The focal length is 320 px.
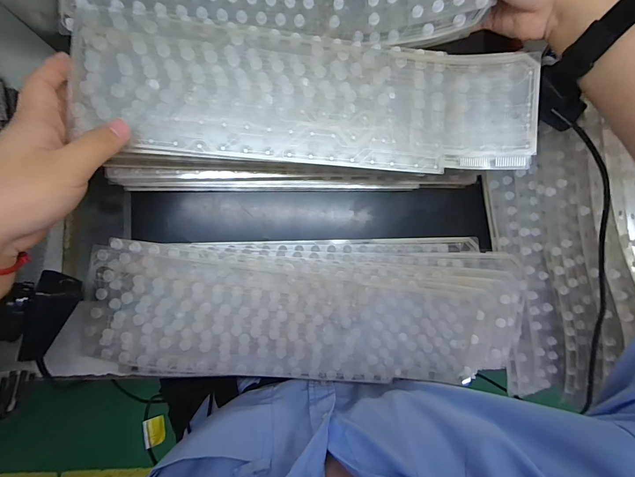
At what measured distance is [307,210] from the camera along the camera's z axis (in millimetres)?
378

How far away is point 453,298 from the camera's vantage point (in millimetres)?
354

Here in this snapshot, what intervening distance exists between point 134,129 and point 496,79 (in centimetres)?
32.9

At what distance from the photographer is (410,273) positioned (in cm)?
36.0

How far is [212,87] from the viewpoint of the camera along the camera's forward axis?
0.275 metres

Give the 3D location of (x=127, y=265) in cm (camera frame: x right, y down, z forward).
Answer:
(-18.7, 2.7, 31.4)

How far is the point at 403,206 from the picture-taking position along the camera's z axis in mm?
399

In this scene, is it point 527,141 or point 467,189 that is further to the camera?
point 467,189

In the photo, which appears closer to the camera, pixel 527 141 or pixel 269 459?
pixel 269 459

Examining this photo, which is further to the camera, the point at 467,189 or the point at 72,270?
the point at 467,189

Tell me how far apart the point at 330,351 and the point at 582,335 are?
0.310 meters

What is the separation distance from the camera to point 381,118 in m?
0.295

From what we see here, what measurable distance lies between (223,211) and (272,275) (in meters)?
0.099

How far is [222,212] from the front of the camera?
0.365 metres

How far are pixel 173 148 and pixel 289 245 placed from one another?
0.159m

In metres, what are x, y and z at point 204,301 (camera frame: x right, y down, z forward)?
(-0.113, 0.063, 0.319)

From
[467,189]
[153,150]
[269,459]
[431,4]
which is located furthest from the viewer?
[467,189]

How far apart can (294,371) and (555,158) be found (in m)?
0.389

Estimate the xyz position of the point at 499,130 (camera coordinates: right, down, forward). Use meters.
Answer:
(0.171, -0.102, 0.300)

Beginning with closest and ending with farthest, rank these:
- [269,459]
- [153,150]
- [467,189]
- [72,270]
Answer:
[269,459] < [153,150] < [72,270] < [467,189]

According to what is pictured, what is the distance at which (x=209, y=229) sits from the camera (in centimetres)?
36.3

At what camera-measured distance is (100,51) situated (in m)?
0.265

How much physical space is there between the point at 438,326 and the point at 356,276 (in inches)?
4.36
